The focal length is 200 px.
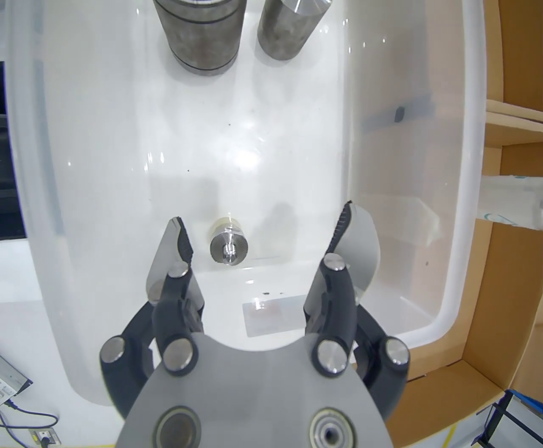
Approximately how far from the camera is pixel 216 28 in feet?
0.330

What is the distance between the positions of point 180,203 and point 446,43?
19.3cm

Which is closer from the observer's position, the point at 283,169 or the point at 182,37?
the point at 182,37

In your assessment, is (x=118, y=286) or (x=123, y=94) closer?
(x=123, y=94)

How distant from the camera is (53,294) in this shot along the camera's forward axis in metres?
0.072

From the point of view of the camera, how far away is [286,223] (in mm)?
183

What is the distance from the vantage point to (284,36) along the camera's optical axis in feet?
0.411

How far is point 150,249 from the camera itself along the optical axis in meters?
0.166

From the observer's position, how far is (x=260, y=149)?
0.167 m

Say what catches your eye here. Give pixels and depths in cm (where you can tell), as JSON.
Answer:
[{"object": "bearing", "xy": [199, 34], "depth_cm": 10.1}, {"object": "cylinder", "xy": [290, 26], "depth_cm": 11.6}, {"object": "small metal plug", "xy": [228, 247]}]

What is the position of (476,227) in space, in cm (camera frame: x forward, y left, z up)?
(22.9, -26.4, -1.3)

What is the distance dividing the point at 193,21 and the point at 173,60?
0.066 m

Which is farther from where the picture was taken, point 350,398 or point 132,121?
point 132,121

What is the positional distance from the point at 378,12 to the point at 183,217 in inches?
8.08

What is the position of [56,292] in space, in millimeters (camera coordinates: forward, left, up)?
(72, 77, -29)

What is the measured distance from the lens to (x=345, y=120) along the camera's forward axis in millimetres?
171

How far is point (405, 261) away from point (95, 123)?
0.770 feet

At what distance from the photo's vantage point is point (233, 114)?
159 mm
